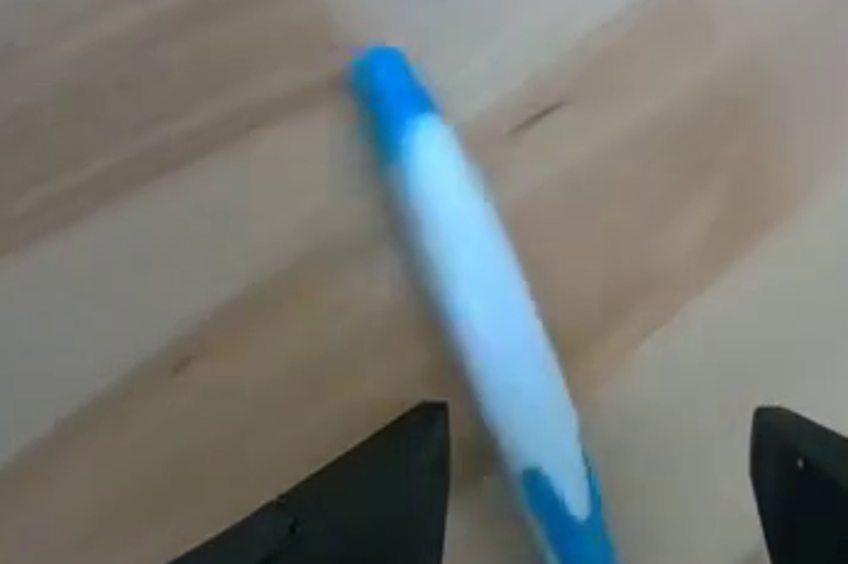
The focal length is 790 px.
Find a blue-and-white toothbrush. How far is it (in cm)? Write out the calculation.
Position in the image: (485, 350)
Opposite edges: (476, 404), (560, 371)
Span in the image = √((560 - 476)² + (404 - 371)²) = 90 px
True span ≈ 1.3 cm
Depth = focal length × true span / span in the image = 790 × 1.3 / 90 = 11.4 cm
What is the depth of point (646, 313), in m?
0.13
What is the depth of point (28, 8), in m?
0.09
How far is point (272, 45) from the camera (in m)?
0.10
